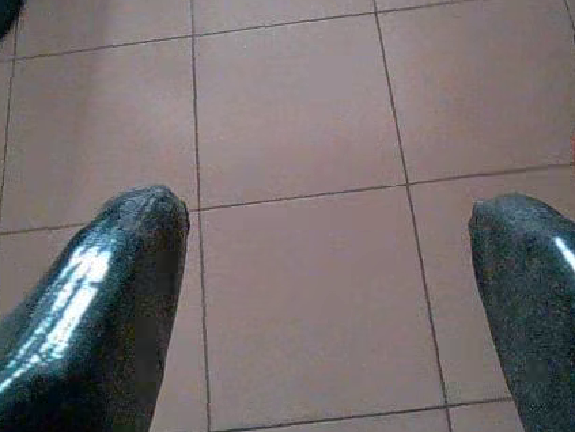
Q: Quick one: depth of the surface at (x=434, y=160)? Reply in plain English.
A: Roughly 30.5 inches.
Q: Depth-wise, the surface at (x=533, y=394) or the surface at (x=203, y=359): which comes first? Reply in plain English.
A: That would be the surface at (x=533, y=394).
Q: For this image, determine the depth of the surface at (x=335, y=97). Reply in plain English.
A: The surface at (x=335, y=97) sits about 32.3 inches away.
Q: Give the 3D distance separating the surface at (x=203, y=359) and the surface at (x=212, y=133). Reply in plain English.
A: Looks like 12.8 inches.
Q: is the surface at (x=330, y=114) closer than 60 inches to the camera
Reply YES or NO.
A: YES
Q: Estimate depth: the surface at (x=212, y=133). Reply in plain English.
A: Close to 32.4 inches.
